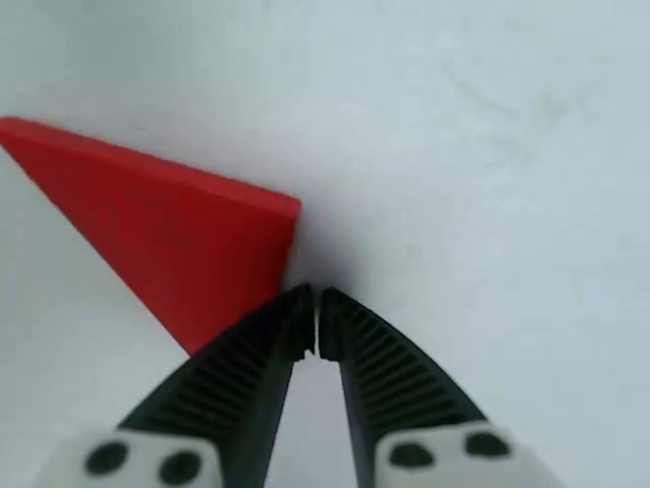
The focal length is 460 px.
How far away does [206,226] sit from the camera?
12.5cm

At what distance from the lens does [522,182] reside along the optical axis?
11.5 centimetres

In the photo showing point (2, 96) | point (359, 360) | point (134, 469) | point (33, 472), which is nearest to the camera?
point (134, 469)

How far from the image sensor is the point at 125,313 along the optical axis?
151mm

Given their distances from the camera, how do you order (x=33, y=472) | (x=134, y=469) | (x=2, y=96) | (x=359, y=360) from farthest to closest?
(x=33, y=472), (x=2, y=96), (x=359, y=360), (x=134, y=469)

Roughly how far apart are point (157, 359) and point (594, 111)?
15.0cm

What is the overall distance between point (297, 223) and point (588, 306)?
8.6 cm

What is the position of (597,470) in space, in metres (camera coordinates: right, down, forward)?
(0.096, 0.083, 0.168)

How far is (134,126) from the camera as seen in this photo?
0.119m

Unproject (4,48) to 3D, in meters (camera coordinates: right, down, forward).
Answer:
(-0.082, -0.049, 0.112)

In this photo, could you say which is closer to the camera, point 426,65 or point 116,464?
point 116,464

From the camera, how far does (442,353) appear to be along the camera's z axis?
144mm

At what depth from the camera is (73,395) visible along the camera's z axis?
6.89 inches

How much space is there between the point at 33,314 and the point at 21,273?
1.7 centimetres

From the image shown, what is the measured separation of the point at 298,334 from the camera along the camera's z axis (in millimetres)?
121

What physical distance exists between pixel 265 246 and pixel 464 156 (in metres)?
0.058

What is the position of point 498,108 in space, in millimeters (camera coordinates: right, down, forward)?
(38, -32, 107)

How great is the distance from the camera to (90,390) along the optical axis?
6.78 inches

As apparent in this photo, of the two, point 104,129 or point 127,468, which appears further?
point 104,129

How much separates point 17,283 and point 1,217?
0.025 metres

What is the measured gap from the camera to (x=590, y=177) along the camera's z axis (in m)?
0.113

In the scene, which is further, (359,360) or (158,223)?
(158,223)
